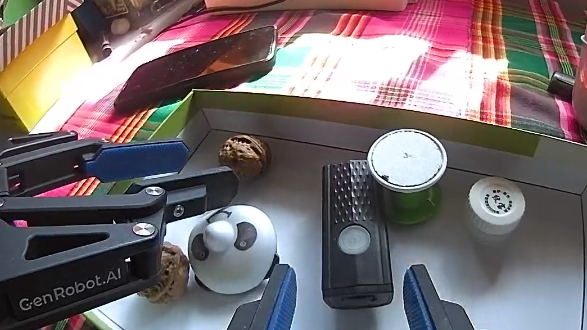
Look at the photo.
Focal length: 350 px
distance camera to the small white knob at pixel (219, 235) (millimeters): 143
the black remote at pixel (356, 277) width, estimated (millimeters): 26
